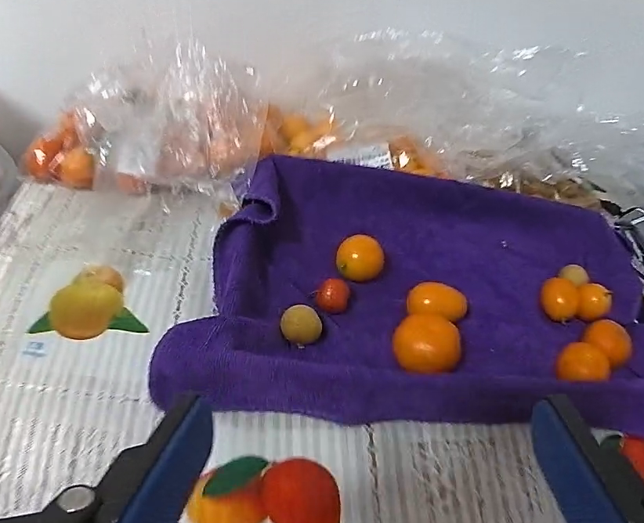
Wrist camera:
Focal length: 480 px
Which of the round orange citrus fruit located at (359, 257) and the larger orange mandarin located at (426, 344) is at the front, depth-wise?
The larger orange mandarin

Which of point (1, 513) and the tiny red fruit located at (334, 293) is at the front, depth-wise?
Point (1, 513)

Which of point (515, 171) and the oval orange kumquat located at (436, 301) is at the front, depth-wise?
The oval orange kumquat located at (436, 301)

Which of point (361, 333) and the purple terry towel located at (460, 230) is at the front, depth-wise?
Point (361, 333)

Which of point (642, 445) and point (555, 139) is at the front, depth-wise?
Point (642, 445)

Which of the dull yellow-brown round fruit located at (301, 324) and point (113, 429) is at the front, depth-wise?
Point (113, 429)

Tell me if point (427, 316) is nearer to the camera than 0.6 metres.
Yes

